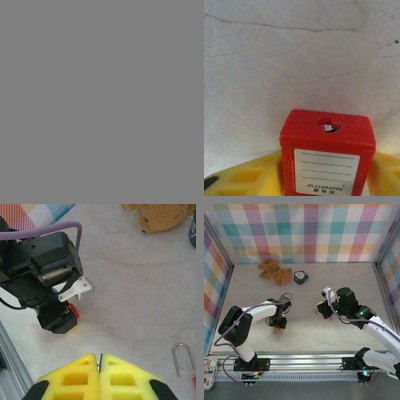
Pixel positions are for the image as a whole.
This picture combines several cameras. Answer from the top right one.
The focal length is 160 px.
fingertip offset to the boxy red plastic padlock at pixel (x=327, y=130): right 0 cm, up 3 cm and back 1 cm
